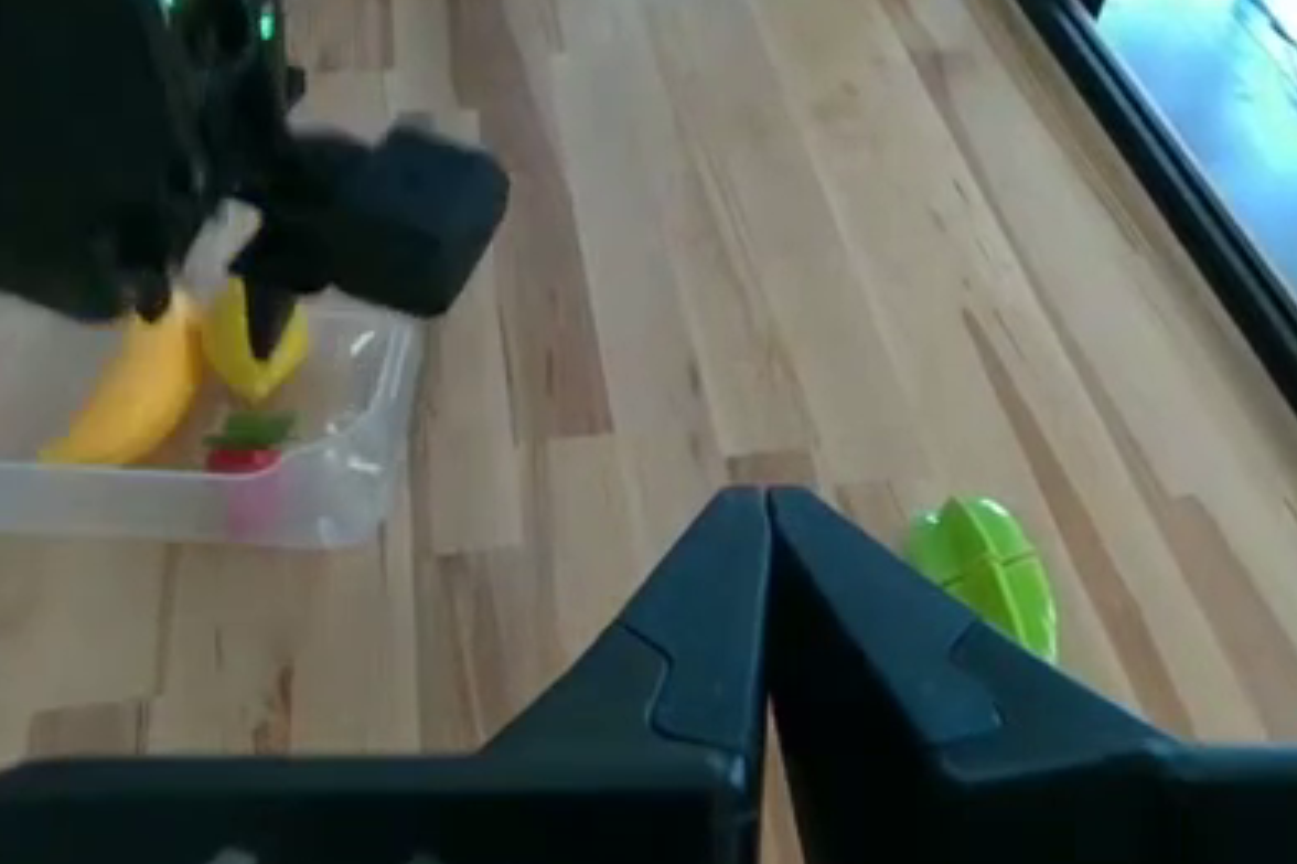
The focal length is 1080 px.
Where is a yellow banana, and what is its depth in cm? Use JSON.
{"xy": [134, 412], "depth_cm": 42.8}
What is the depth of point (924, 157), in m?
0.604
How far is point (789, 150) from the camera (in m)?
0.596
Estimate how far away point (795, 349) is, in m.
0.507
